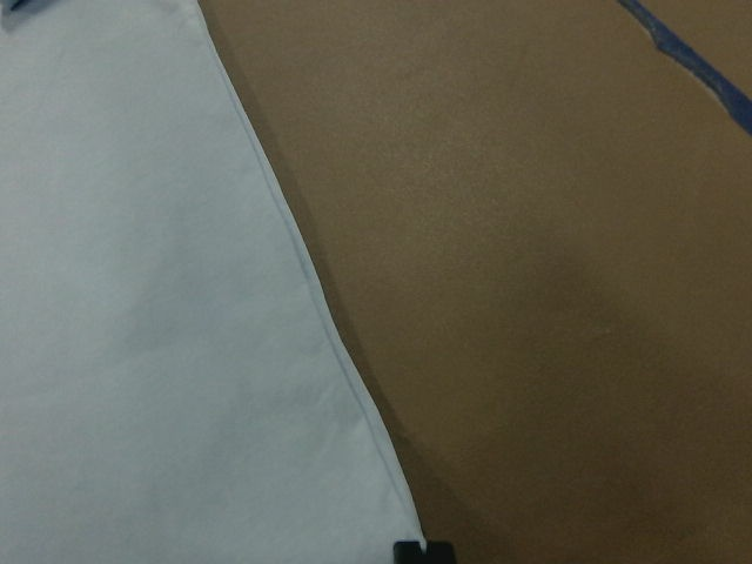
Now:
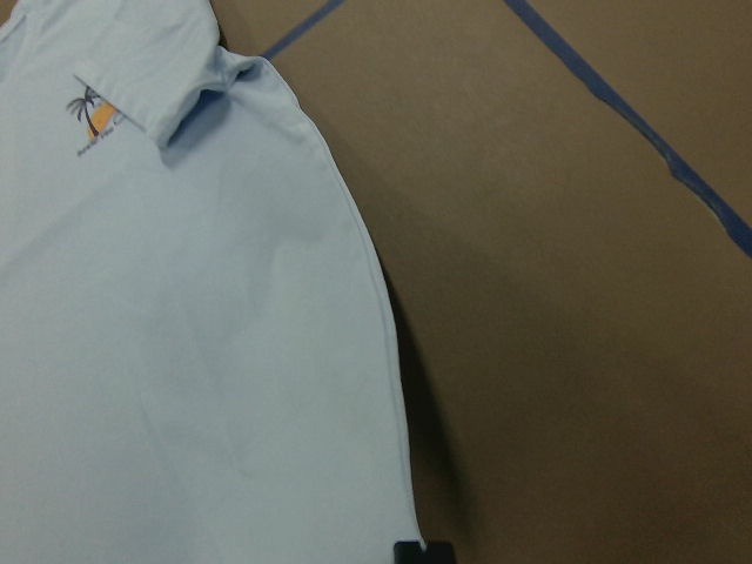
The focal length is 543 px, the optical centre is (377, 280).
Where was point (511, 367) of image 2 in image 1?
[428, 285]
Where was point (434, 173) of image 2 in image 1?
[346, 44]
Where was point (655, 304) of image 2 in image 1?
[633, 204]
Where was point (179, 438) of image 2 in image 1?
out of view
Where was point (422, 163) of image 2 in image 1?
[332, 33]
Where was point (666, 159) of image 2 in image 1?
[650, 29]
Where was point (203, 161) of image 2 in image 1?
[50, 30]
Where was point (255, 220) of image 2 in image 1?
[101, 97]
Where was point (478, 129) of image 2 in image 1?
out of view
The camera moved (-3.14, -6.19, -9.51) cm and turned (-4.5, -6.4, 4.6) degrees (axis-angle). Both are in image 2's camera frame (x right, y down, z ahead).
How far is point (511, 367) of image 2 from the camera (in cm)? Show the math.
In image 1: (428, 285)
Lens distortion: small
Corrected for the turn = (428, 285) rotated by (4.5, 6.4, -4.6) degrees = (489, 235)
Shift in y = 235 - 367 = -132 px
Pixels from centre = 235 - 280 = -45 px
Depth = (focal length × move down - pixels from centre × move ahead) / shift = (543 × (-6.19) - (-45) × (-9.51)) / (-132) = (-3361.17 - 427.95) / (-132) = -3789.12 / (-132) = 28.7 cm
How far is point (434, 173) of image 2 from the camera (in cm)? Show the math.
In image 1: (346, 44)
Lens distortion: small
Corrected for the turn = (346, 44) rotated by (4.5, 6.4, -4.6) degrees = (385, -7)
Shift in y = -7 - 173 = -180 px
Pixels from centre = -7 - 280 = -287 px
Depth = (focal length × move down - pixels from centre × move ahead) / shift = (543 × (-6.19) - (-287) × (-9.51)) / (-180) = (-3361.17 - 2729.37) / (-180) = -6090.54 / (-180) = 33.8 cm
